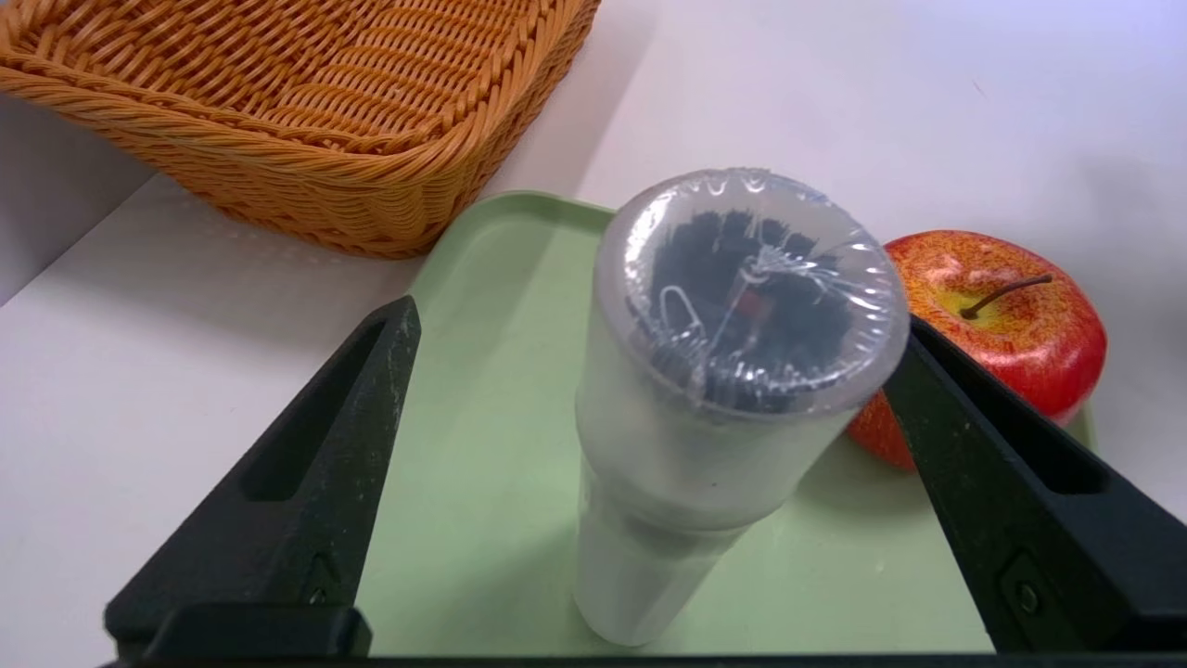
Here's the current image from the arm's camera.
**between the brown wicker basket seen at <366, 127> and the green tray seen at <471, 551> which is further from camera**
The brown wicker basket is deeper.

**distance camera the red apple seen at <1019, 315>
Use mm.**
Approximately 176 mm.

